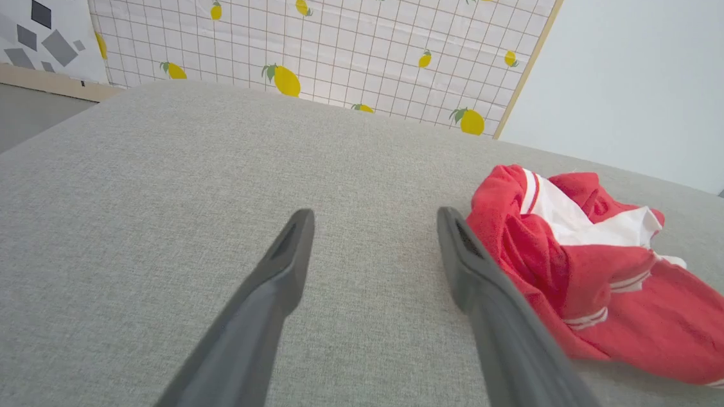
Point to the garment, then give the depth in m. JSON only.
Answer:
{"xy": [595, 272], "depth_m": 0.166}

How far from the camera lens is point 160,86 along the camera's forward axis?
41.9 cm

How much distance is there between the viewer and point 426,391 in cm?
17.4

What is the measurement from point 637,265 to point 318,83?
2.946 ft

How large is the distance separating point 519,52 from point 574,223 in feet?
2.583

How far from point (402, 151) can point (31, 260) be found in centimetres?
32.4

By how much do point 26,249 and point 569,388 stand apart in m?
0.284

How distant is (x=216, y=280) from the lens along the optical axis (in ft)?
0.644

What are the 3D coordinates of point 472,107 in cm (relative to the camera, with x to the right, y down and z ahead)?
(33.3, -29.2, 93.8)

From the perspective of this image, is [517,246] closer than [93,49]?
Yes

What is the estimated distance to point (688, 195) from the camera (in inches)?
18.80

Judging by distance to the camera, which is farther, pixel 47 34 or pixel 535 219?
pixel 47 34

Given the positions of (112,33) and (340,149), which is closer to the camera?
(340,149)

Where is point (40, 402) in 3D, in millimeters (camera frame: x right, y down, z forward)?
(-151, 94, 138)

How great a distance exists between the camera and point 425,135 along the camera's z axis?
428 millimetres

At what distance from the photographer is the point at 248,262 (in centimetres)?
20.9

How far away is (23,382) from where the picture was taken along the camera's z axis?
0.464 feet

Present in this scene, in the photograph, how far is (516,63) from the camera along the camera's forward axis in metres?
0.855
